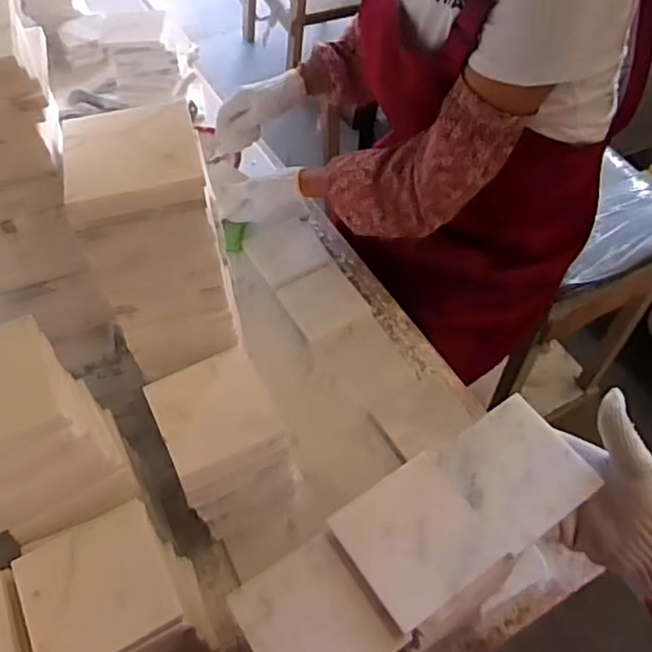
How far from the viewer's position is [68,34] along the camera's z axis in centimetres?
125.6

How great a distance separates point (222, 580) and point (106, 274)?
15.01 inches

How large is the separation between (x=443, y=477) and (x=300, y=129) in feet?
4.046

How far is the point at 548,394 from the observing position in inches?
61.77

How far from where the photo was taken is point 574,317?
3.477ft

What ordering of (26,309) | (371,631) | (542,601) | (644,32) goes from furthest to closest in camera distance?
(644,32), (542,601), (26,309), (371,631)

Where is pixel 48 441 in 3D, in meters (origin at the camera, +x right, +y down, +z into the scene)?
(-0.200, 0.084, 0.446)

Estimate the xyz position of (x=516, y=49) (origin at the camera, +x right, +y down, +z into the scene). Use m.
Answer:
(0.204, -0.296, 0.657)

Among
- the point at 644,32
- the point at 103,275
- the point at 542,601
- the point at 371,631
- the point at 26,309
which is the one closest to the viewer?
the point at 371,631

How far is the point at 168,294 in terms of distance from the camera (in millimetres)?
548

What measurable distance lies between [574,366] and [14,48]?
1451 millimetres

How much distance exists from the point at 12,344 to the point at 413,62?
553 millimetres

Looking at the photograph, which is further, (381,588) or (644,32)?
(644,32)

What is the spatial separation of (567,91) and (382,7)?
0.260m

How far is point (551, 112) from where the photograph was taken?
0.764m

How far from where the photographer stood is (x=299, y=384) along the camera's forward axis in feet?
2.662

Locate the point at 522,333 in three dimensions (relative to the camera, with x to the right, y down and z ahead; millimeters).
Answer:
(307, 11, 960)

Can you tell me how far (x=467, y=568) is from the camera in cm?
46.1

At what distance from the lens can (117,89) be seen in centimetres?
116.0

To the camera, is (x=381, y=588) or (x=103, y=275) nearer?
(x=381, y=588)

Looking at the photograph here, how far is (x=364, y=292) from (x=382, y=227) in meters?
0.112

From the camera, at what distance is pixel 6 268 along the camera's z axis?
0.536 metres

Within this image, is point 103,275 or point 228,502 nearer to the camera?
point 103,275
